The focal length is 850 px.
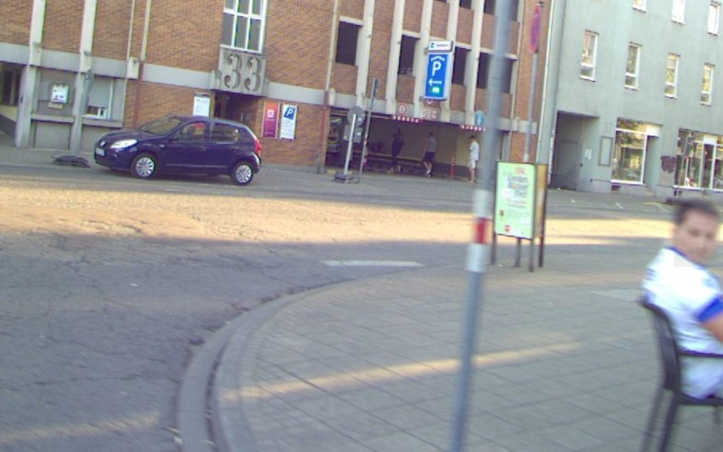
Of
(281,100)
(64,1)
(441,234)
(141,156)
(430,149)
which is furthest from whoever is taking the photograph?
(430,149)

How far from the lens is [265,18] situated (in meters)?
25.6

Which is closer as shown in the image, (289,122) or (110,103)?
(110,103)

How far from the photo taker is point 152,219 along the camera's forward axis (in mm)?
11573

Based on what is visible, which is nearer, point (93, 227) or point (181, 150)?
point (93, 227)

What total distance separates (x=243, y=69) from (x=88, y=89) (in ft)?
19.3

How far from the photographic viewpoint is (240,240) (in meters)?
10.7

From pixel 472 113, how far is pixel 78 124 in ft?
48.3

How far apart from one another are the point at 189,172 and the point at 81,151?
4.39m

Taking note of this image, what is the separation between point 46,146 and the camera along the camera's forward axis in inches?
872

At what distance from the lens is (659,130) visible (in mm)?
39624

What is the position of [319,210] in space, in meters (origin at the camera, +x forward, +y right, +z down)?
(15.37, -0.74, -0.28)

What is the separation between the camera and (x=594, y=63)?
3575 centimetres

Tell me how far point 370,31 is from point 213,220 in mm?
16916

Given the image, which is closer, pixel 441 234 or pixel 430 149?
pixel 441 234

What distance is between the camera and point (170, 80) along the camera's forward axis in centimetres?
2378

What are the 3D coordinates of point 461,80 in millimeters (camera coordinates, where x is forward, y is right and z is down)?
(37304, 4468, -6224)

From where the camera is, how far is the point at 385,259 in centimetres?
1073

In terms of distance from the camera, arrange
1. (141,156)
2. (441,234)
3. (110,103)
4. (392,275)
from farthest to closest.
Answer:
(110,103) > (141,156) > (441,234) > (392,275)

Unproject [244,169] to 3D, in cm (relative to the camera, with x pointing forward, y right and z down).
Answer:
(2082, -287, -135)

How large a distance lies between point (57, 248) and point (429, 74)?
2205 centimetres

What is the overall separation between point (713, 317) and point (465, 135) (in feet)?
107

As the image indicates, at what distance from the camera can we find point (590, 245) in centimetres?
1529
